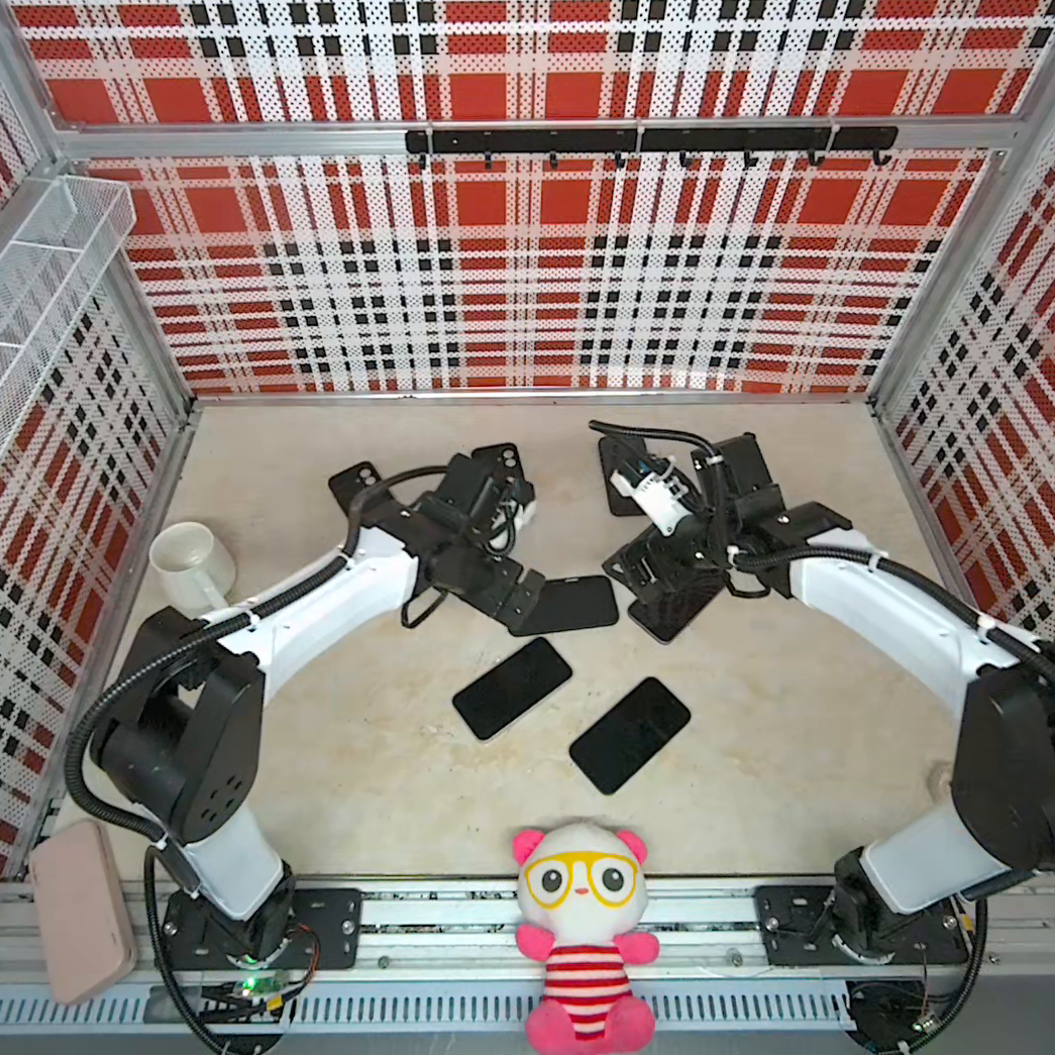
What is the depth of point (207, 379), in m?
1.24
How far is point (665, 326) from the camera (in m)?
1.20
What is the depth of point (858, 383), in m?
1.25
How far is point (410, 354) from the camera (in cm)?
123.5
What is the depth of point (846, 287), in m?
1.12
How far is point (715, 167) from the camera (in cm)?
96.9
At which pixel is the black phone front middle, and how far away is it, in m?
(536, 669), 0.930 m
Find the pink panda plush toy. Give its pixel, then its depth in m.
(584, 888), 0.704 m
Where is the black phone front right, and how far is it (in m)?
(637, 729), 0.877 m
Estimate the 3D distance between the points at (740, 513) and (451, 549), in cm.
26.9
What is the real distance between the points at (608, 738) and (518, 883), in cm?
19.5
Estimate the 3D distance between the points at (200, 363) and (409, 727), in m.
0.70
